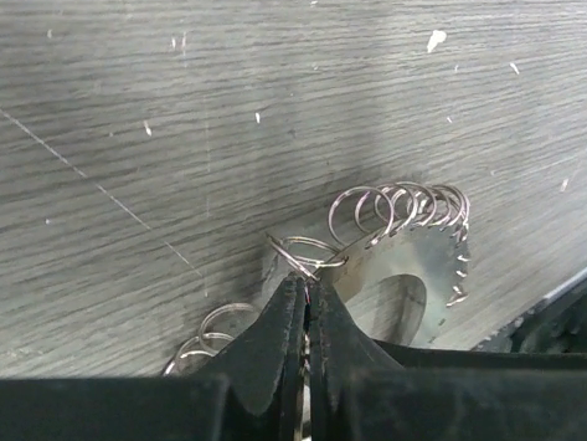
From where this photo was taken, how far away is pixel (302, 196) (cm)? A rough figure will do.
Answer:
around 18 cm
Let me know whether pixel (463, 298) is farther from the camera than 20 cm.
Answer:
yep
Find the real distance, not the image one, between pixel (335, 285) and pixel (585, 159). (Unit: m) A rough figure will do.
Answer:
around 0.23 m
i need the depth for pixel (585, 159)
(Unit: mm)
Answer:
around 340 mm
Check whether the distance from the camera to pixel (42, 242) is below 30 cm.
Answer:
yep
